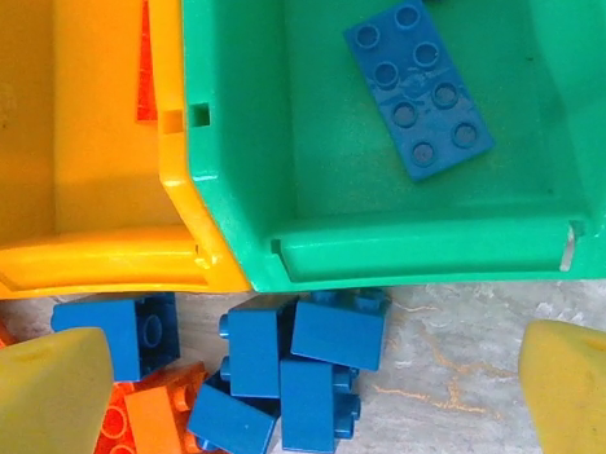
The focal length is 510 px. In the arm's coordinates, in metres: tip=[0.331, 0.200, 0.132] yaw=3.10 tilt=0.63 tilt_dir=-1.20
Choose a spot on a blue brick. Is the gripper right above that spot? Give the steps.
Blue brick: pixel (433, 119)
Spot straight below the gripper: (381, 292)
Error right in the picture ≈ 0.020 m
Error up in the picture ≈ 0.060 m
Picture right, in the arm's axes = (cos(yaw), sin(yaw)) = (cos(3.10), sin(3.10)) = (-0.999, 0.042)
Picture up, in the arm's axes = (-sin(yaw), cos(yaw)) = (-0.042, -0.999)
Move = error right × picture right + error up × picture up = 0.020 × (-0.999, 0.042) + 0.060 × (-0.042, -0.999) = (-0.023, -0.059) m
Target = tip + move = (0.331, 0.200) + (-0.023, -0.059) = (0.308, 0.141) m
Distance to move = √((-0.023)² + (-0.059)²) = 0.063 m
Lined up (within 0.02 m)? 0.063 ≥ 0.02, so no
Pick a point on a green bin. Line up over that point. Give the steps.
Green bin: pixel (548, 31)
Spot straight below the gripper: (381, 292)
Error right in the picture ≈ 0.058 m
Error up in the picture ≈ 0.086 m
Picture right, in the arm's axes = (cos(yaw), sin(yaw)) = (cos(3.10), sin(3.10)) = (-0.999, 0.042)
Picture up, in the arm's axes = (-sin(yaw), cos(yaw)) = (-0.042, -0.999)
Move = error right × picture right + error up × picture up = 0.058 × (-0.999, 0.042) + 0.086 × (-0.042, -0.999) = (-0.062, -0.083) m
Target = tip + move = (0.331, 0.200) + (-0.062, -0.083) = (0.269, 0.117) m
Distance to move = √((-0.062)² + (-0.083)²) = 0.104 m
Lined up before the move (within 0.02 m)? 0.104 ≥ 0.02, so no
